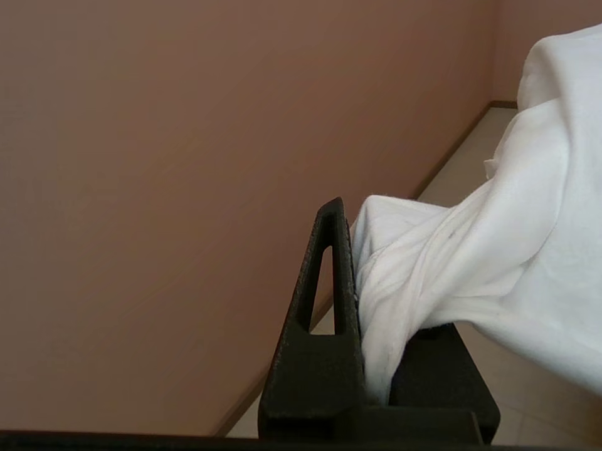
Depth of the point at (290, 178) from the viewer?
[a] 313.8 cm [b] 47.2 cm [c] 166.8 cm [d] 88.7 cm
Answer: d
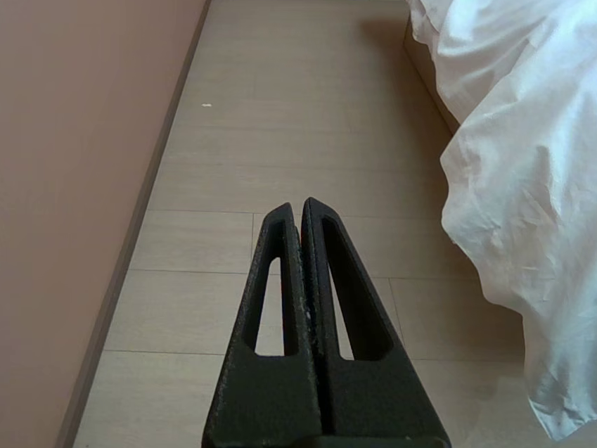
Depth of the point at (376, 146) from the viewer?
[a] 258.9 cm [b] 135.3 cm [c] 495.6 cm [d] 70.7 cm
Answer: b
